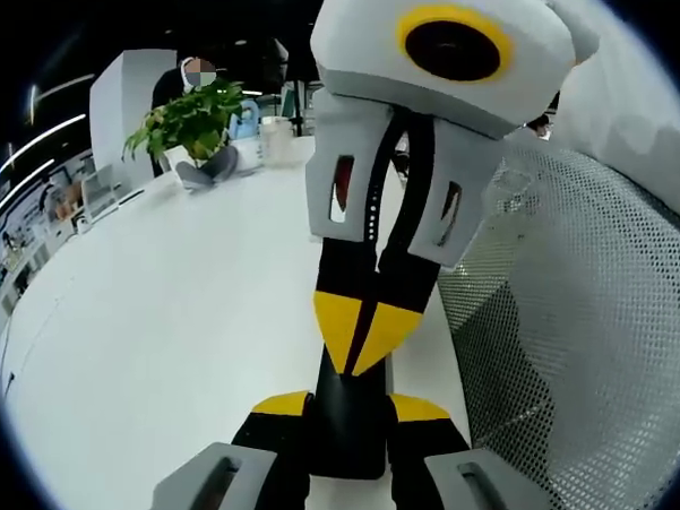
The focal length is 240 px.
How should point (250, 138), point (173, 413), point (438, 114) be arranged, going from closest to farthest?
point (438, 114)
point (173, 413)
point (250, 138)

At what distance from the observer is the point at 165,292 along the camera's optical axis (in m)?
0.200

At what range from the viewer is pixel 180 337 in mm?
153

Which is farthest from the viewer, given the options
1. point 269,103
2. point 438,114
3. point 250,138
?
point 269,103

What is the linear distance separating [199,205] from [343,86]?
1.473ft

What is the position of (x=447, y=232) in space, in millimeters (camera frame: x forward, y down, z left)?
(88, -10, -43)

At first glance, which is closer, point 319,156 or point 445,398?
point 319,156

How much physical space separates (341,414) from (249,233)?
0.826ft

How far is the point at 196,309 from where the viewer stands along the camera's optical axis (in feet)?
0.591

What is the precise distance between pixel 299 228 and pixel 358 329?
0.211 meters

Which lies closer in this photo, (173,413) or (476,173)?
(476,173)

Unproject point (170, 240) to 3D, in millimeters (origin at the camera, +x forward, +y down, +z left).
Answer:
(297, -29, 258)

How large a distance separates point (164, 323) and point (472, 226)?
234 mm

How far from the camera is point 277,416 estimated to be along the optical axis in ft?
0.250

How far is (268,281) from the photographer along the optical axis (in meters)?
0.211

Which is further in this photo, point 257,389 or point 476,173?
point 257,389

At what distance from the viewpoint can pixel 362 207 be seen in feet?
0.282

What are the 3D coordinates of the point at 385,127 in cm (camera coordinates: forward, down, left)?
(7.7, -4.7, -1.6)

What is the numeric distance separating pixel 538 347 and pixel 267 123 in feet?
2.122

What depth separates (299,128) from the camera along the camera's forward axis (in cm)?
171.2

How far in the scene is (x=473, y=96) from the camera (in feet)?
0.174

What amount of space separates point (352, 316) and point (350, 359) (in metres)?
0.025

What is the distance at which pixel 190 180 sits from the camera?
0.462m
